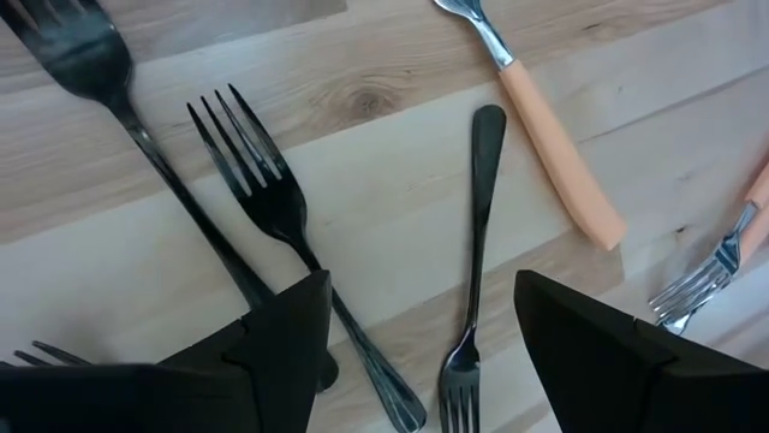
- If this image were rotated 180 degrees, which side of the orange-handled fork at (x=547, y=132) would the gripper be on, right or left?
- Right.
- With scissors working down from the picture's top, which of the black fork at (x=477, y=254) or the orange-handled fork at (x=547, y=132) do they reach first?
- The orange-handled fork.
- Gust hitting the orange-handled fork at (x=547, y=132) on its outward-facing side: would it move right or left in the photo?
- Left.
